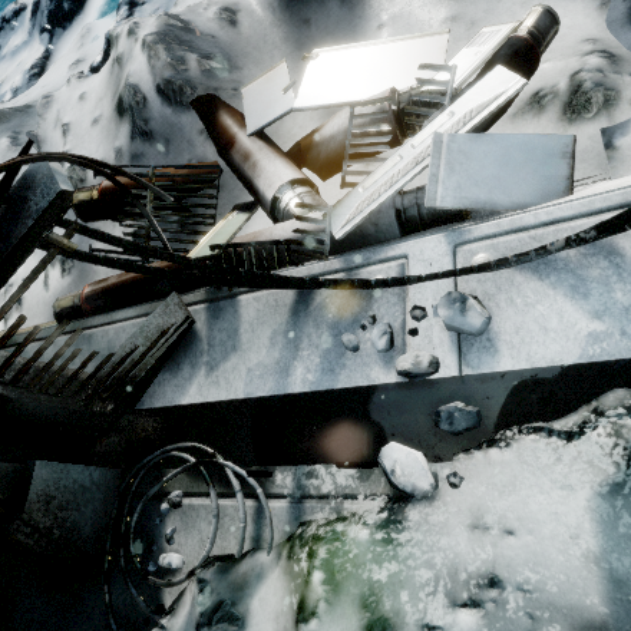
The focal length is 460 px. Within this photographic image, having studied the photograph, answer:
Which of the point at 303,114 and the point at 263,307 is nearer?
the point at 263,307

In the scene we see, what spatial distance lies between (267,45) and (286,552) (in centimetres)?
339

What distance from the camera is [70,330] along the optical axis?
9.55 ft

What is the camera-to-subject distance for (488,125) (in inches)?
81.0

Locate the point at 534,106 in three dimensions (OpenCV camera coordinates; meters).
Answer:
(1.02, -0.95, 2.18)

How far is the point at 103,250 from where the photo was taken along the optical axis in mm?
3198

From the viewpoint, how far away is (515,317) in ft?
5.11

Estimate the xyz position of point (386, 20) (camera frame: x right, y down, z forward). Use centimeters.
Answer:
(47, -185, 311)

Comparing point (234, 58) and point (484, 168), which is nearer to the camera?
point (484, 168)

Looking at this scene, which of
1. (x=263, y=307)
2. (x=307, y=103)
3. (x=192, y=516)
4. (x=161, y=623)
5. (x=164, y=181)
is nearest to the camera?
(x=161, y=623)

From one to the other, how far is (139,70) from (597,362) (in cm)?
353

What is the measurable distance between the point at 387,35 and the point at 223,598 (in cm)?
322

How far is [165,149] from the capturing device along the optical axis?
3.41 metres

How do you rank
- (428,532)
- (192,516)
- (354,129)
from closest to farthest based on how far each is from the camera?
1. (428,532)
2. (192,516)
3. (354,129)

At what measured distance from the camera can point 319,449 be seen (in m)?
1.74

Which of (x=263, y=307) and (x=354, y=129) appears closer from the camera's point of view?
(x=263, y=307)

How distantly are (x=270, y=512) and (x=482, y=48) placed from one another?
7.31 ft

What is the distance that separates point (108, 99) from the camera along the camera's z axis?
3817 mm

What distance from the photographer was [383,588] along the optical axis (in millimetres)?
1257

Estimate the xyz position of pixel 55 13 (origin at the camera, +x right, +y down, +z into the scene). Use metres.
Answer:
(-4.15, -4.79, 8.24)

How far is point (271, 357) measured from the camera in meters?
2.03

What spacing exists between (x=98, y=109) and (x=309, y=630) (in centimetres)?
398

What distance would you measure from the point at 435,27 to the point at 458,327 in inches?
85.8
